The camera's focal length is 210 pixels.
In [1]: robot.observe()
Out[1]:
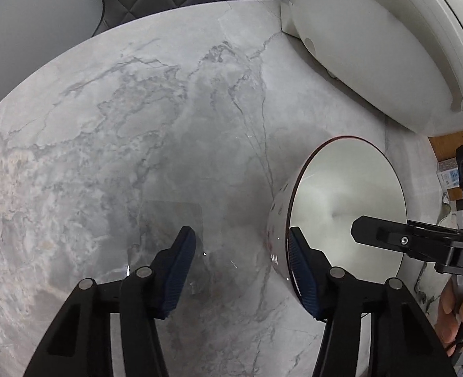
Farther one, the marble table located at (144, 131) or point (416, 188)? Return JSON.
{"result": "point (416, 188)"}
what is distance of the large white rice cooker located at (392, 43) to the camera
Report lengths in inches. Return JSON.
{"result_in": 4}
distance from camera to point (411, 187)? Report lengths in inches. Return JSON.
{"result_in": 9}
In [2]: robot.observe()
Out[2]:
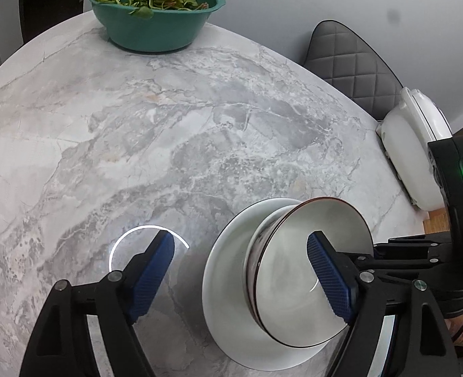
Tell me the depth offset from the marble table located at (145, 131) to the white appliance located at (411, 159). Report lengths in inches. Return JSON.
{"result_in": 7}
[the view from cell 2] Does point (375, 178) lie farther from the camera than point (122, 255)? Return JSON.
{"result": true}
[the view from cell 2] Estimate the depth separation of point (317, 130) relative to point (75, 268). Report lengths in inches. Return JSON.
{"result_in": 9}
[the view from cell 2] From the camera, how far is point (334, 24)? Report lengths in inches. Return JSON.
{"result_in": 22}
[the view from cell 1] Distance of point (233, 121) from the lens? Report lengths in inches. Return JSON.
{"result_in": 6}
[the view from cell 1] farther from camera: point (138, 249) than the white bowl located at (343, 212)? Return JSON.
{"result": false}
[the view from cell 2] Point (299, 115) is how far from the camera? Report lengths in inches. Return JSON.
{"result_in": 15}
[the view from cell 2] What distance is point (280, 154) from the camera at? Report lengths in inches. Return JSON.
{"result_in": 12}
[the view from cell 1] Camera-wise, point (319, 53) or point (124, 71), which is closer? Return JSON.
{"result": "point (124, 71)"}
